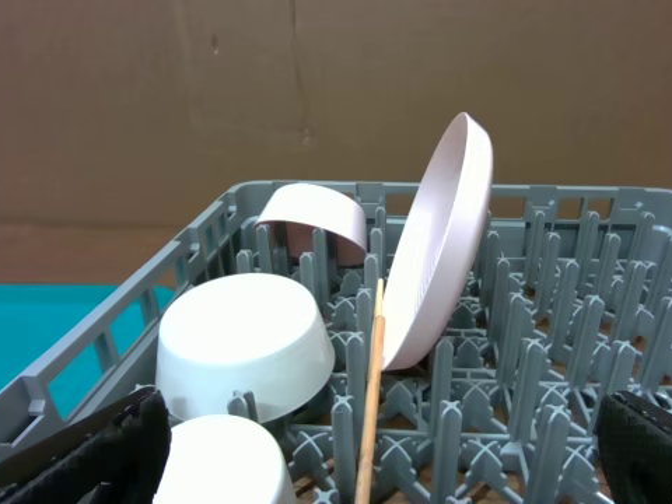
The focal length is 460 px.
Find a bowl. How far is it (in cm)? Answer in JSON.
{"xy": [244, 342], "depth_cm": 26.6}
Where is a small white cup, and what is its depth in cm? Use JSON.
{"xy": [226, 468], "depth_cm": 15.7}
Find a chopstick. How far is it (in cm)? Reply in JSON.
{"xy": [375, 363], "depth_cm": 28.6}
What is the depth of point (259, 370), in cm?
25.7
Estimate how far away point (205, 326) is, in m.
0.278
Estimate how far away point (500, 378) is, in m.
0.339
